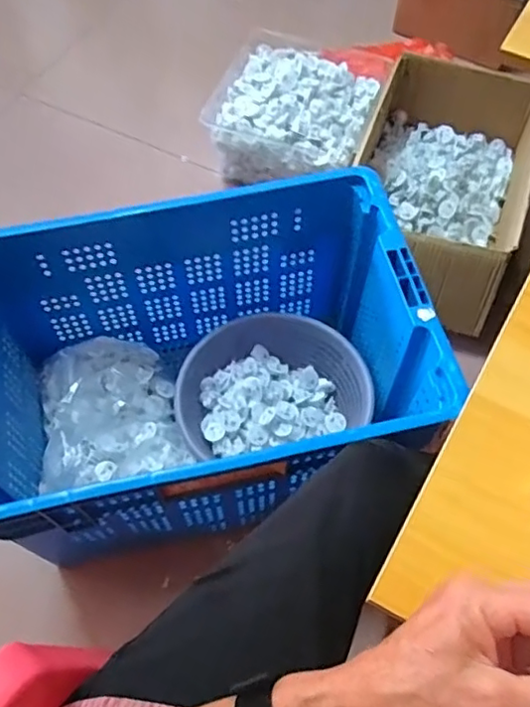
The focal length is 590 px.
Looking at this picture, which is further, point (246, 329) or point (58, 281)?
point (246, 329)

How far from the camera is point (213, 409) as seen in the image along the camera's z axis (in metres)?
0.939

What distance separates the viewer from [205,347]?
95.9 cm

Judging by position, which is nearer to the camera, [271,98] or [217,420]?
[217,420]

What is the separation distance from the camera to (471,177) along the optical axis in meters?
1.247

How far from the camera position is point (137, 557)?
35.24 inches

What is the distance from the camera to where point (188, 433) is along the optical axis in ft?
2.968

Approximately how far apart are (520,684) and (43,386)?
32.98 inches

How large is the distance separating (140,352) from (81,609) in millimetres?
423

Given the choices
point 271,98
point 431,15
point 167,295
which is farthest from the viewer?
point 431,15

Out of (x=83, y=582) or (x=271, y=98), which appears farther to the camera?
(x=271, y=98)

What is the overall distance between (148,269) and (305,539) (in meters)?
0.549

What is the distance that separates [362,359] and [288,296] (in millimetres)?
186

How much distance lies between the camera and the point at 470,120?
131.5cm

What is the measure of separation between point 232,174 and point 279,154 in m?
0.110

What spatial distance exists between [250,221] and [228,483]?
0.384 m

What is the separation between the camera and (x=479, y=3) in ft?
4.521

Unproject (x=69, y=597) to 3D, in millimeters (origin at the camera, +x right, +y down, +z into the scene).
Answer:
(-301, 377, 873)

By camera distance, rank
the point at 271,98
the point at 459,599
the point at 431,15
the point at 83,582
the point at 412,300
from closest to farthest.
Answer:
1. the point at 459,599
2. the point at 412,300
3. the point at 83,582
4. the point at 271,98
5. the point at 431,15

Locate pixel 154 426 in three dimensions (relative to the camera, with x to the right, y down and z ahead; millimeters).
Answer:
(-169, 116, 902)

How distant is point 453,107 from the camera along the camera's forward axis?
4.317 ft

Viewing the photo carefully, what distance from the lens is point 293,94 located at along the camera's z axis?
1.220m

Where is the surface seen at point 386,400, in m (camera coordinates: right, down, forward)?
(0.176, 0.073, 0.859)
